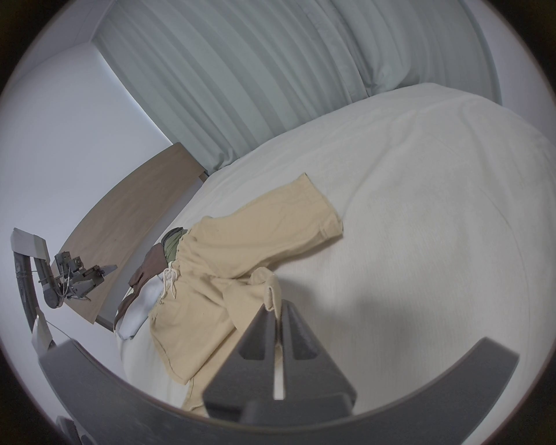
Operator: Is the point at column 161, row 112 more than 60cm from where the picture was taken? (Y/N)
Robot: Y
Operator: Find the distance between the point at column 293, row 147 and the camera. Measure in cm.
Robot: It's 60cm away.
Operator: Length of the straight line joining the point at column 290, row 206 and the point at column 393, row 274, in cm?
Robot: About 19cm, straight-line.
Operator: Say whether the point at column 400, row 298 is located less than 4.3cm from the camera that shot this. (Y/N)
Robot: N
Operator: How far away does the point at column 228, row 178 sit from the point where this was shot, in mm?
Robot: 839mm from the camera.
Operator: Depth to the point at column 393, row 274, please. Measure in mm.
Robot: Roughly 119mm.
